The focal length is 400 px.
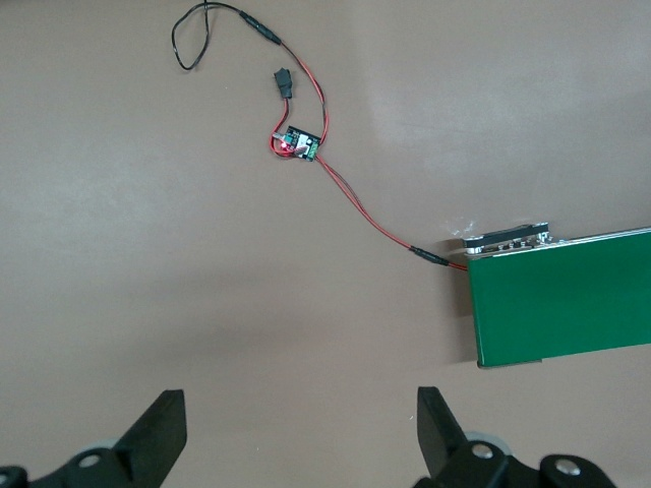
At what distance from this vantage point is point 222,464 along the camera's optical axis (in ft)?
2.068

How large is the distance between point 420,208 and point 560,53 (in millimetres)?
280

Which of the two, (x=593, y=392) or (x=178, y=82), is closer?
(x=178, y=82)

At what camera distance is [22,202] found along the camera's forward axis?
0.580 meters

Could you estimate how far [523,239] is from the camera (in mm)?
520

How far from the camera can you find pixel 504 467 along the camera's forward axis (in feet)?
0.323

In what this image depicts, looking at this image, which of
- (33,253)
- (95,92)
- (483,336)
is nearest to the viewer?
(483,336)

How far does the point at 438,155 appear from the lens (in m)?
0.554

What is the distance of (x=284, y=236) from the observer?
57.7 centimetres

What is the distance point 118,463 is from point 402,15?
1.927 ft

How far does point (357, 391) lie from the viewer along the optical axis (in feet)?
1.991

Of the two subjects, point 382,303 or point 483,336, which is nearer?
point 483,336

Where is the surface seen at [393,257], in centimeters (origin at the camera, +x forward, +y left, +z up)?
(57.6, -9.4, -1.4)

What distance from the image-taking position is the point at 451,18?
20.81 inches

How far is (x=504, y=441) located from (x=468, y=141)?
463 mm

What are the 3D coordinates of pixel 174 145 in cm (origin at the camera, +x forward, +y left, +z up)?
(56.3, 22.1, 14.7)

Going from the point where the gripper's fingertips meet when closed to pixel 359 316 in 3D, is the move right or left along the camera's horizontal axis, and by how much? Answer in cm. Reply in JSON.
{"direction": "right", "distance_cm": 5.6}

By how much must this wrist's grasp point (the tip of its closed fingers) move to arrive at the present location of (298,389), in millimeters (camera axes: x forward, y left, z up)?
(445, 36, -157)

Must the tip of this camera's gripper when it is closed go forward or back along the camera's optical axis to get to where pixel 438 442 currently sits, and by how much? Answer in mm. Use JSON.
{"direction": "back", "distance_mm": 44}

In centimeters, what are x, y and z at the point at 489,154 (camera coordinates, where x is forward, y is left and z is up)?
(55.2, -22.6, 13.3)

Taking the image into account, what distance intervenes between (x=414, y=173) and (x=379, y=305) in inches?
7.83

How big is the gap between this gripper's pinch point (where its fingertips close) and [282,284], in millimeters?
427

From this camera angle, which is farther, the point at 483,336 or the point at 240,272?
the point at 240,272

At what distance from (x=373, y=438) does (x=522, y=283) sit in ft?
1.083

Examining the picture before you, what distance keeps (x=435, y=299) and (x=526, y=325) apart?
12.5 centimetres

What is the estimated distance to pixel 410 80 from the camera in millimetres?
541

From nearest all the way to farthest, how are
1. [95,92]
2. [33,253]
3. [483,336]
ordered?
[483,336]
[95,92]
[33,253]
